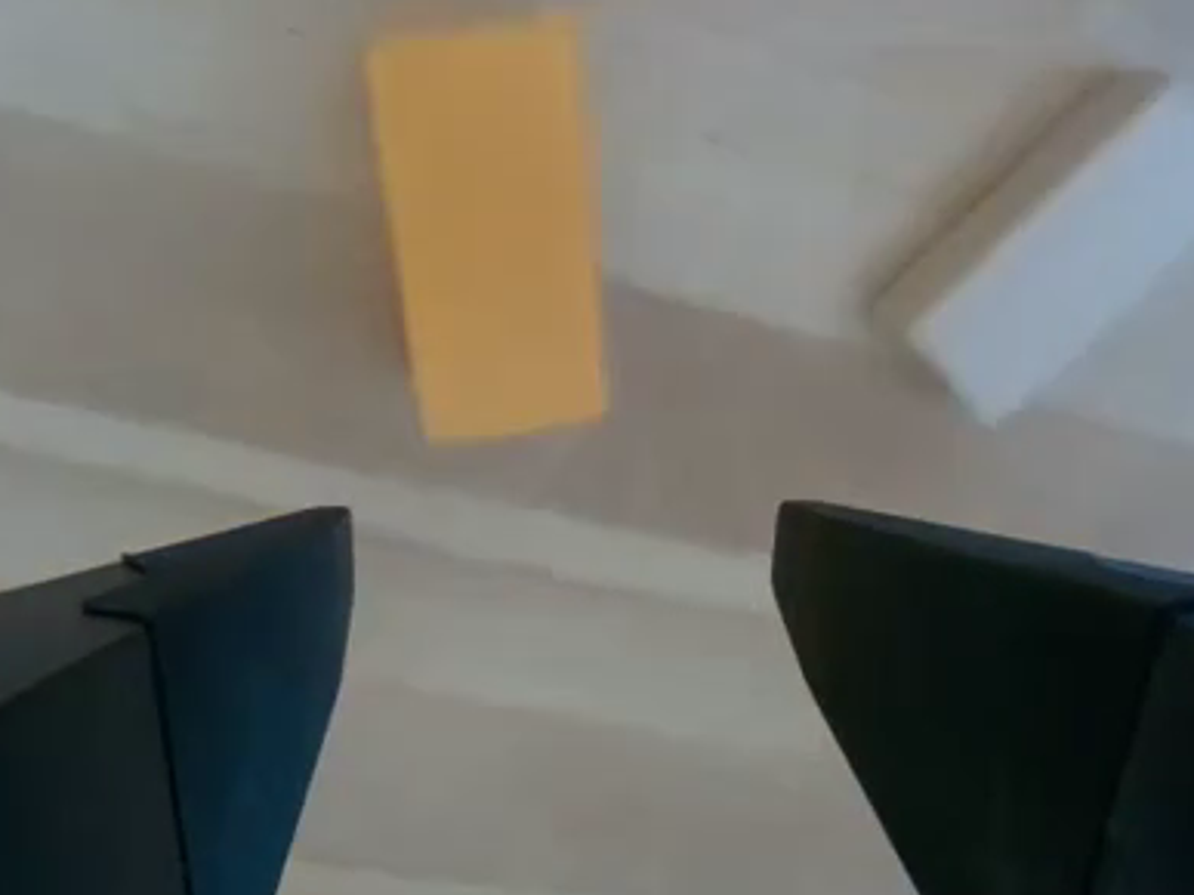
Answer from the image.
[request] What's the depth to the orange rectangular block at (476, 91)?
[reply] 14 centimetres
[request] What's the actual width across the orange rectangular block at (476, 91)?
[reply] 3 centimetres
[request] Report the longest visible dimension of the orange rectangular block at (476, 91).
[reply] 6 centimetres
